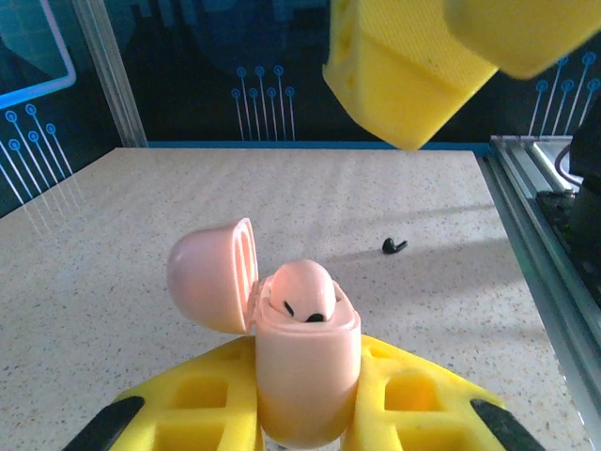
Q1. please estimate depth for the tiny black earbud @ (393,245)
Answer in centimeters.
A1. 40.1

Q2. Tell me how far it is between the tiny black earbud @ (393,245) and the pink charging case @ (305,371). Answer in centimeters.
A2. 35.5

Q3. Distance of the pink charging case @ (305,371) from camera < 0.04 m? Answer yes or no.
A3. No.

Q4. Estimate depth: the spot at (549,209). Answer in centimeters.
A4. 43.0

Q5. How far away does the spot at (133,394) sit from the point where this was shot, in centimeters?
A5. 6.3

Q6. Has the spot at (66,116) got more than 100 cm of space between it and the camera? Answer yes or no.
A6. No.

